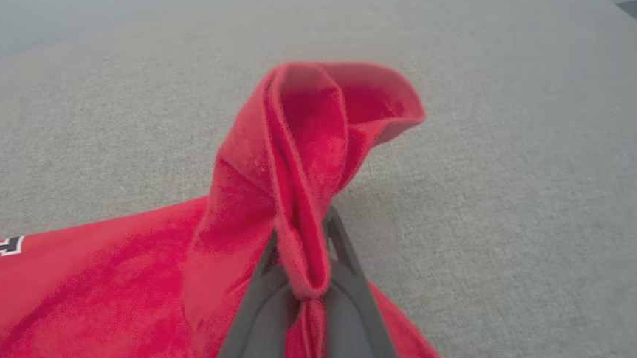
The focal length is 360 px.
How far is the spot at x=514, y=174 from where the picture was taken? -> around 186 millimetres
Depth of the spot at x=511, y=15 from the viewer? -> around 269 millimetres
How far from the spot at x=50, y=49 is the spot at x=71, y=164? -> around 210 millimetres
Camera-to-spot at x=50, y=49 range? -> around 358 millimetres
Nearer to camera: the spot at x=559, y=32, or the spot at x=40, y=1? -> the spot at x=559, y=32
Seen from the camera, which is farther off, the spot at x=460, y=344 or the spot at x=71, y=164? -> the spot at x=71, y=164
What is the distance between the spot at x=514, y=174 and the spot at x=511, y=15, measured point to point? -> around 148 millimetres
